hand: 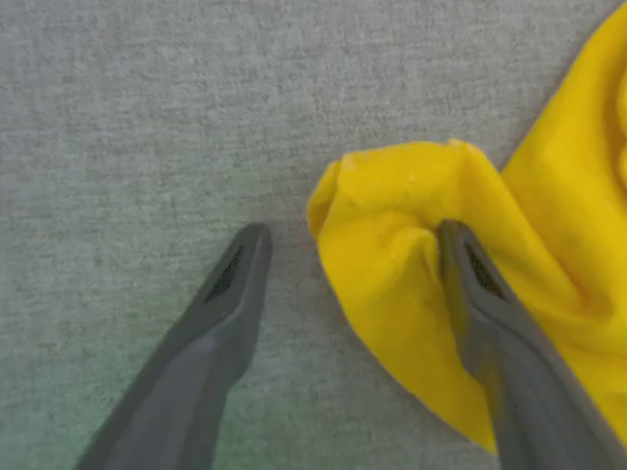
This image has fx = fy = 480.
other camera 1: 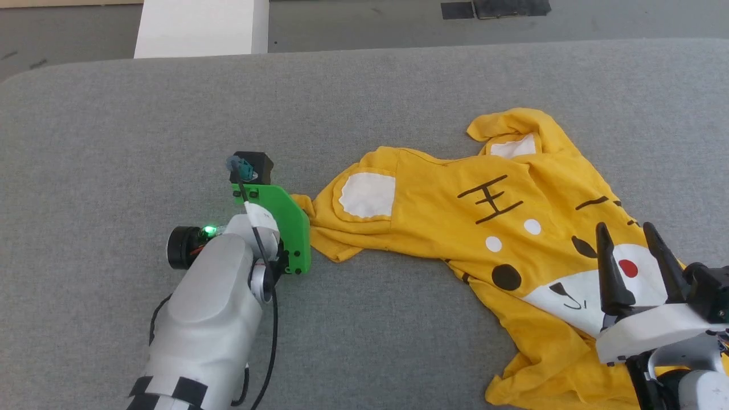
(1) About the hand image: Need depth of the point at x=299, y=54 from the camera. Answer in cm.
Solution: 10.9 centimetres
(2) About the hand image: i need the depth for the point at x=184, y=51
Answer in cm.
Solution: 10.8 centimetres
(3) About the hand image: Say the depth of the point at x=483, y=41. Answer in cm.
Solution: 11.5 centimetres
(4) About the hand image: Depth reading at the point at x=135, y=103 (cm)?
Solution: 10.6 centimetres
